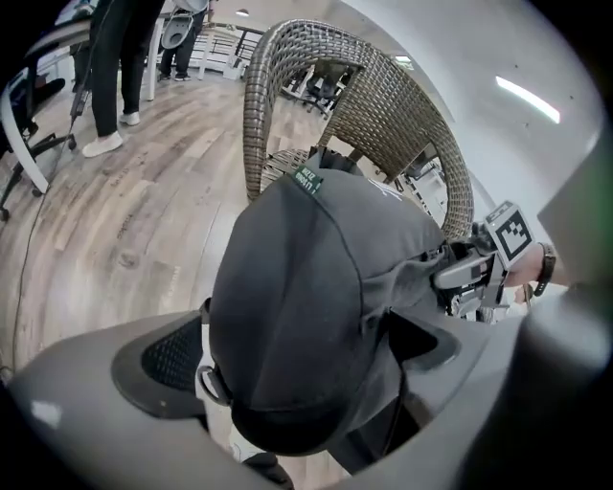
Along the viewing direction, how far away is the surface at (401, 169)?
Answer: 35.6 cm
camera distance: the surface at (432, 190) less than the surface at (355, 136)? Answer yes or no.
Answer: no
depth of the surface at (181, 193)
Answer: 48.1 cm
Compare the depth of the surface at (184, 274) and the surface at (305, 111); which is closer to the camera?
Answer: the surface at (184, 274)
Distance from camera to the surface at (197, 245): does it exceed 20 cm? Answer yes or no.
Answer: yes
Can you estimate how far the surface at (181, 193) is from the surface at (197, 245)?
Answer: 25.4 cm
